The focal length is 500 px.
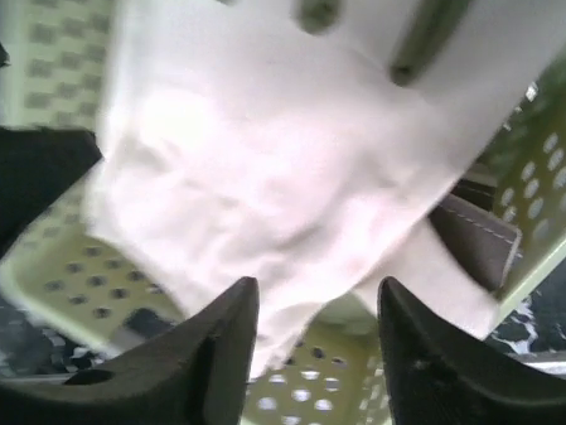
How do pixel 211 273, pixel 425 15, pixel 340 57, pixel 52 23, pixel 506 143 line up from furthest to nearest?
1. pixel 211 273
2. pixel 506 143
3. pixel 52 23
4. pixel 340 57
5. pixel 425 15

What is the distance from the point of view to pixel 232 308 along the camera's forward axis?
0.377 feet

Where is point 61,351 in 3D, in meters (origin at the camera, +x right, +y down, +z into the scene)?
(-0.195, 0.123, 0.449)

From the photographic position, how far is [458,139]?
0.510ft

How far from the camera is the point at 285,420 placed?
0.871 ft

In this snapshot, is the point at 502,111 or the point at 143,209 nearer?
the point at 502,111

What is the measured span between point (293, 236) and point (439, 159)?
0.256 ft

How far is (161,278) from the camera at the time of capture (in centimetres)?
27.3

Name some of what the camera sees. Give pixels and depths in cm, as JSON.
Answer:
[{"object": "glove", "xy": [289, 155], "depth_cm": 20.2}]

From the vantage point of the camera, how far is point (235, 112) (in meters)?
0.21

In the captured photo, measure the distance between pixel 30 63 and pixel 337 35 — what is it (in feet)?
0.40

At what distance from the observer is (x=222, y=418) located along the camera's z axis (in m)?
0.10

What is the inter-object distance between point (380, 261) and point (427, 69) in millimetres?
79

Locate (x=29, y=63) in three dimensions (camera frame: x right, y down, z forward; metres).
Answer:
(-0.096, -0.057, 0.198)

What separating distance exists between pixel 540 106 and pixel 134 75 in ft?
0.58

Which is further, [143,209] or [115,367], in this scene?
[143,209]

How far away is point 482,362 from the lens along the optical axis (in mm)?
80

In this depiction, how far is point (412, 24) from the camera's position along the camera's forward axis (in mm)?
140
